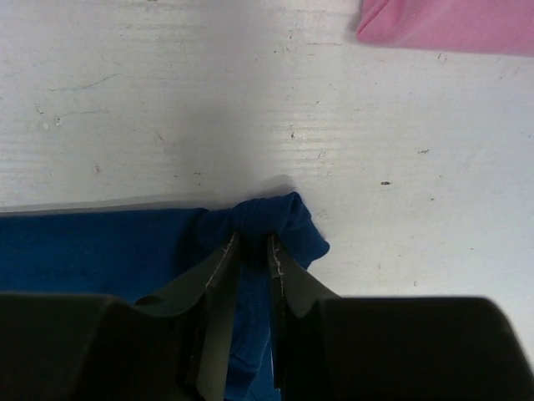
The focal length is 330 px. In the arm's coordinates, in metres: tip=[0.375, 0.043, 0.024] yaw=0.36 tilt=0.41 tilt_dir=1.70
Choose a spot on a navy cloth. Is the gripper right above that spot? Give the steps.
Navy cloth: at (123, 254)
Spot straight below the gripper: (253, 241)
Gap right in the picture ≈ -0.061 m
Gap up in the picture ≈ -0.008 m
Picture right, in the arm's axes = (cos(yaw), sin(yaw)) = (cos(0.36), sin(0.36)) = (0.936, 0.352)
Picture up, in the arm's axes = (-sin(yaw), cos(yaw)) = (-0.352, 0.936)
Move = gap right × picture right + gap up × picture up = -0.061 × (0.936, 0.352) + (-0.008) × (-0.352, 0.936) = (-0.054, -0.029) m
New position = tip + move = (0.375, 0.043) + (-0.054, -0.029) = (0.321, 0.014) m
Distance to move = √((-0.054)² + (-0.029)²) = 0.061 m
Lined up (within 0.02 m)? 0.061 ≥ 0.02, so no
